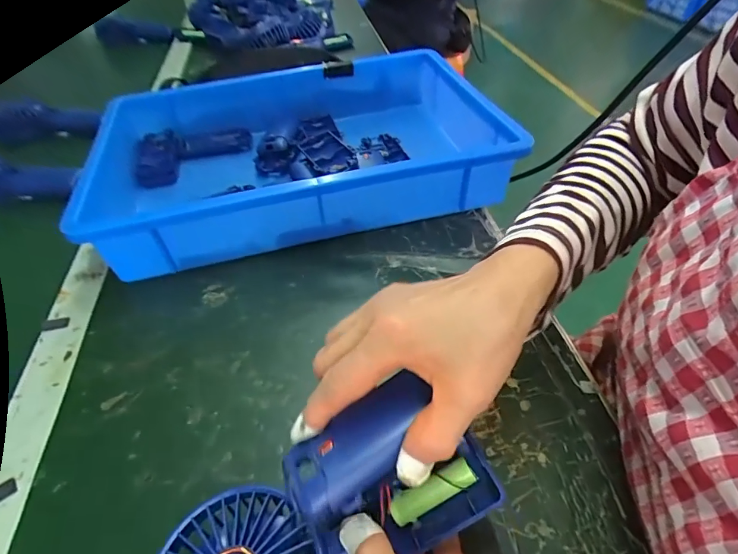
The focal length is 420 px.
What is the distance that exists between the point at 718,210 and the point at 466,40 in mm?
1731

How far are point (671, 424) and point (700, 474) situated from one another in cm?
2.2

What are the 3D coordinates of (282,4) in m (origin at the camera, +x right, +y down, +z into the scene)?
(-0.177, -0.557, 0.865)

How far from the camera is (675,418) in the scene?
7.32 inches

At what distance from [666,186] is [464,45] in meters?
1.657

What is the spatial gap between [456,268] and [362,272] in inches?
3.55

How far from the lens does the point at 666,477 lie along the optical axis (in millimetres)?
192

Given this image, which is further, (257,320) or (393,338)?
(257,320)

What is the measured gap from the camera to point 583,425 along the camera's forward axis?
0.296 metres

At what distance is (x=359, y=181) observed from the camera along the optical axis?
1.270 feet

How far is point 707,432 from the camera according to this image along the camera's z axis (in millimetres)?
170

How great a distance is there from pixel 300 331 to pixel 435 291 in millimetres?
179

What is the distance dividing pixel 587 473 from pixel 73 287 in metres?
0.460

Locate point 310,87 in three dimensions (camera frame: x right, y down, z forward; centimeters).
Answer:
(-7.9, -25.6, 57.3)

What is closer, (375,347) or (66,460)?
(375,347)

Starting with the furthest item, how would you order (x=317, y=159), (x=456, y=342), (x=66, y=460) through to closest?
(x=317, y=159), (x=66, y=460), (x=456, y=342)

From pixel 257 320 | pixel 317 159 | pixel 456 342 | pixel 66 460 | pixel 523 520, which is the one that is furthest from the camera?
pixel 317 159

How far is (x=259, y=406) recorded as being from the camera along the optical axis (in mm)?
317

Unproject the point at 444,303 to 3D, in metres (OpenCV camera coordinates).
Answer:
(0.037, 0.013, 0.208)

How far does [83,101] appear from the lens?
1.104 m

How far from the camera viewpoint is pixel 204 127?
57.1 cm

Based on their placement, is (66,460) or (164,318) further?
(164,318)

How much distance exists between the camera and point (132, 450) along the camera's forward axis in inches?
11.56
